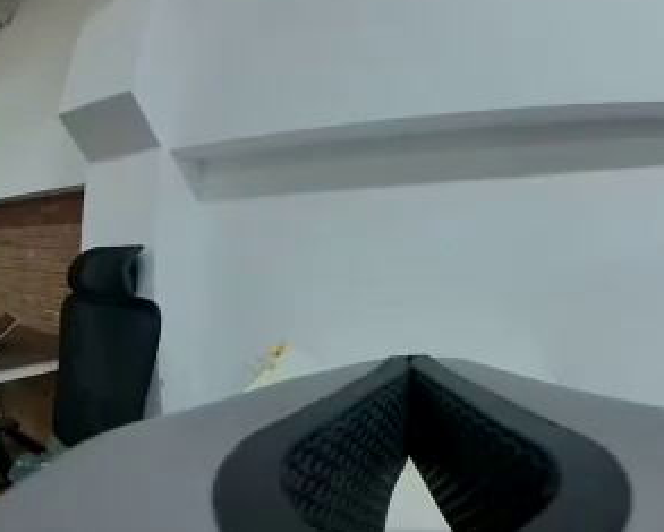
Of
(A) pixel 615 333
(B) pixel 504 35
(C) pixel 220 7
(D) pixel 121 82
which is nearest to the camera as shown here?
(B) pixel 504 35

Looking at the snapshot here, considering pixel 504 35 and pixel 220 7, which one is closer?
pixel 504 35

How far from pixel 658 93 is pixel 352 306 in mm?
1085

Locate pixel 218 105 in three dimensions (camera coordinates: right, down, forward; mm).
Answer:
(-374, -487, 1000)

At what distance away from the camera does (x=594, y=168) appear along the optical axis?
792mm

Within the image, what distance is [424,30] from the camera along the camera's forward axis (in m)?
0.78

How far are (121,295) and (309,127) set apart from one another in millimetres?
705

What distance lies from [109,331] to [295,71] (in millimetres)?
924

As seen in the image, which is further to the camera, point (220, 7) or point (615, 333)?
point (220, 7)

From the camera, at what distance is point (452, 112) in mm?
775

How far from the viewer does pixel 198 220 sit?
119.7 cm

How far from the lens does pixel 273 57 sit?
937 millimetres

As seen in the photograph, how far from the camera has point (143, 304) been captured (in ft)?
3.07

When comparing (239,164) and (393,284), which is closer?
(393,284)

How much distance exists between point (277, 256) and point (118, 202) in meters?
0.57

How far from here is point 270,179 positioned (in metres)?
1.12

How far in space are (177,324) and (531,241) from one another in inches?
43.59

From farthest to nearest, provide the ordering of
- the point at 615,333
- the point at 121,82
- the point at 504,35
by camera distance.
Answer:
the point at 121,82, the point at 615,333, the point at 504,35

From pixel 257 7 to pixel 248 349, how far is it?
1.14m

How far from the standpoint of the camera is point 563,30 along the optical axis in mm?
654

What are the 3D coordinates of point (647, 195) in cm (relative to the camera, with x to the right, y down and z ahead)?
(93.1, -16.5, 74.1)

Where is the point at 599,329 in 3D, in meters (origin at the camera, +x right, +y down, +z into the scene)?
(0.747, 0.222, 0.816)

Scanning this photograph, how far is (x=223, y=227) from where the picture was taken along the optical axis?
1.18 meters
